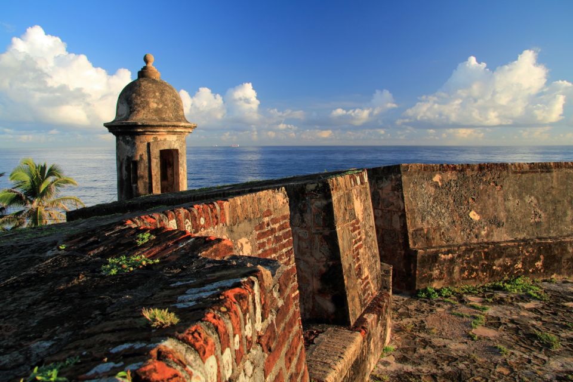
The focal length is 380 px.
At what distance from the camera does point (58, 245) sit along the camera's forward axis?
9.63 ft

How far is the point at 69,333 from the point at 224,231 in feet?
6.90

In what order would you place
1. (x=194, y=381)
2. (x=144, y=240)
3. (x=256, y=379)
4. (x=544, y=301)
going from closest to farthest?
(x=194, y=381), (x=256, y=379), (x=144, y=240), (x=544, y=301)

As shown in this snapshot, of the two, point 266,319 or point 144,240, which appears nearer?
point 266,319

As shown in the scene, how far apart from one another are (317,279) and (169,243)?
2760 millimetres

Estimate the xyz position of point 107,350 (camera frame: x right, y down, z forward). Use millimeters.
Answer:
(-608, 539, 1278)

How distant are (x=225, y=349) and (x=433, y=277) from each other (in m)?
6.72

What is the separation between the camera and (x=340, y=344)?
4.37 metres

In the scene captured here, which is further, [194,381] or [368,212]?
[368,212]

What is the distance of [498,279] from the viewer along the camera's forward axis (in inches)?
305

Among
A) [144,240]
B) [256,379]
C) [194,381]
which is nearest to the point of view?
[194,381]

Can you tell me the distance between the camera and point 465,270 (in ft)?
24.7

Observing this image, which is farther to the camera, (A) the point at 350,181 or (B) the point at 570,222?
(B) the point at 570,222

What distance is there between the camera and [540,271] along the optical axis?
8.01 metres

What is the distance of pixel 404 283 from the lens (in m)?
7.38

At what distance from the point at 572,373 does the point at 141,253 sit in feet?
18.0

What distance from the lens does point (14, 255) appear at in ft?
9.75

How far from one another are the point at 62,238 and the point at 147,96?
852 centimetres

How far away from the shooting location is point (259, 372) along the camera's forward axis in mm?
1909

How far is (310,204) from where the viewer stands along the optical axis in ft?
15.5

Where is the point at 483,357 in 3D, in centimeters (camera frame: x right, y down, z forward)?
(268, 226, 514)

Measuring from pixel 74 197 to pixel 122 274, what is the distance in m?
20.5

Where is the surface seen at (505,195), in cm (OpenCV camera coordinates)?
(464, 9, 800)
